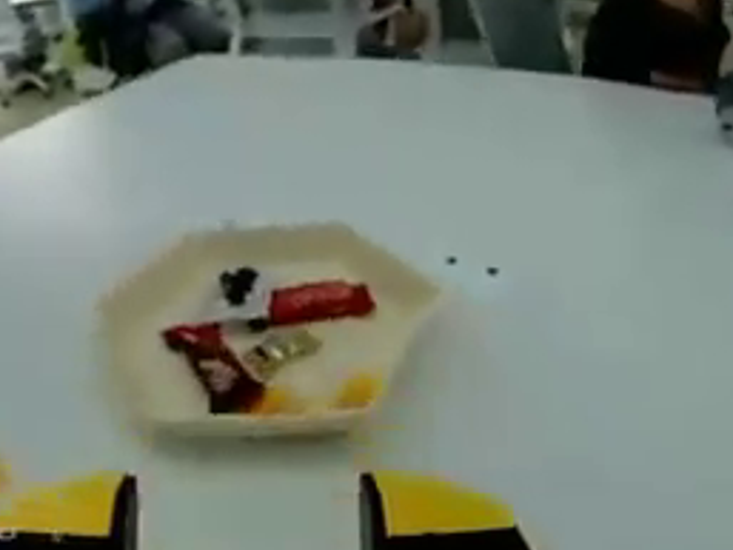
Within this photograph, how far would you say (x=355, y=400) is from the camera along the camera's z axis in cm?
31.0

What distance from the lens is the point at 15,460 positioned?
29.0 centimetres

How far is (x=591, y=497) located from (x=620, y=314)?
0.516 feet

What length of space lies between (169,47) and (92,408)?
2.41 m

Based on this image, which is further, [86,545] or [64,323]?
[64,323]

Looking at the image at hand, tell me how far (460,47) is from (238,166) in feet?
4.23

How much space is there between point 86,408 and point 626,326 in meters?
0.35

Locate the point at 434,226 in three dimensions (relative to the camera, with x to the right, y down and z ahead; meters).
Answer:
(0.058, -0.040, 0.510)

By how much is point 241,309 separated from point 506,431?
182 millimetres

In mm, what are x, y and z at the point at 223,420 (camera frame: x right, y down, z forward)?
(-69, 74, 292)

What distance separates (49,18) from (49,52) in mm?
265

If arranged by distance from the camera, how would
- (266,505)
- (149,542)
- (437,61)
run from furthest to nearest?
(437,61) > (266,505) > (149,542)

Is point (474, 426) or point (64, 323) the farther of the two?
point (64, 323)

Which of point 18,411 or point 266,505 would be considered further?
point 18,411

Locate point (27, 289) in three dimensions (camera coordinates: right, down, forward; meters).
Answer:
(-0.273, 0.018, 0.436)

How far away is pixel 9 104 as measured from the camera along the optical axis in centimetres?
369.5

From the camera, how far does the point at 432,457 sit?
30.8 cm

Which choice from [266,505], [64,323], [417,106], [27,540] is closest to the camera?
[27,540]

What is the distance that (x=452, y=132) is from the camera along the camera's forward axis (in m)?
0.69

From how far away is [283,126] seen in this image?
2.399 ft

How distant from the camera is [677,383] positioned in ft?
1.11

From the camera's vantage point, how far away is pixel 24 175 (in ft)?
2.11

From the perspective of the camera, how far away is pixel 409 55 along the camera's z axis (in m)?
1.87
